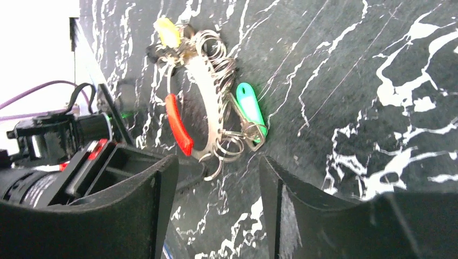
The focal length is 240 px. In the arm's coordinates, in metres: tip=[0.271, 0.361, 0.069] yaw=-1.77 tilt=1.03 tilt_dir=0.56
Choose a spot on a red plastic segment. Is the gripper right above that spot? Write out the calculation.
Red plastic segment: at (185, 141)
Going straight down, the gripper lands at: (268, 145)
Offset right in the picture ≈ -0.097 m
Offset up in the picture ≈ -0.013 m
Picture right, in the arm's axes = (cos(yaw), sin(yaw)) = (cos(-1.77), sin(-1.77)) = (-0.198, -0.980)
Picture up, in the arm's axes = (-sin(yaw), cos(yaw)) = (0.980, -0.198)
Move = offset right * picture right + offset up * picture up = -0.097 * (-0.198, -0.980) + (-0.013) * (0.980, -0.198) = (0.006, 0.098) m
Target = tip + move = (0.271, 0.361) + (0.006, 0.098) = (0.277, 0.459) m
Distance to move = sqrt(0.006^2 + 0.098^2) = 0.098 m
Lined up (within 0.02 m)? 0.098 >= 0.02, so no
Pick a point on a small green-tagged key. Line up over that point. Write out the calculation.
Small green-tagged key: at (247, 101)
Going straight down, the gripper lands at: (268, 145)
Offset right in the picture ≈ -0.015 m
Offset up in the picture ≈ 0.034 m
Picture right, in the arm's axes = (cos(yaw), sin(yaw)) = (cos(-1.77), sin(-1.77)) = (-0.198, -0.980)
Picture up, in the arm's axes = (-sin(yaw), cos(yaw)) = (0.980, -0.198)
Move = offset right * picture right + offset up * picture up = -0.015 * (-0.198, -0.980) + 0.034 * (0.980, -0.198) = (0.036, 0.008) m
Target = tip + move = (0.271, 0.361) + (0.036, 0.008) = (0.307, 0.369) m
Distance to move = sqrt(0.036^2 + 0.008^2) = 0.037 m
Already lined up (within 0.02 m)? 0.037 >= 0.02, so no
